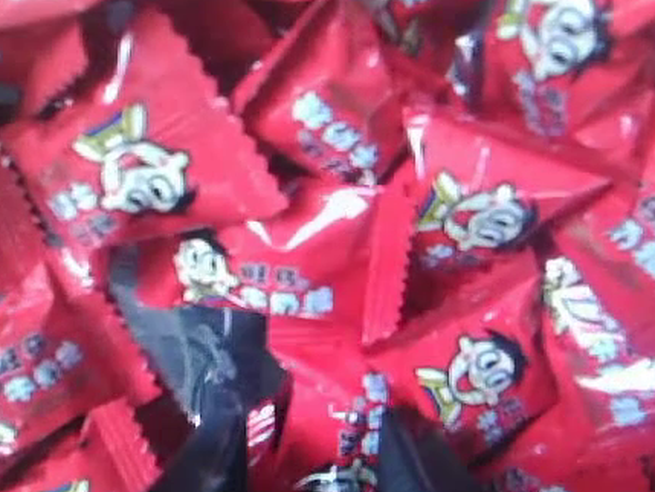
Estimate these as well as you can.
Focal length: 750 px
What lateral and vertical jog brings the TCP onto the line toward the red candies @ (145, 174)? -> Left: 0.022 m / up: 0.048 m
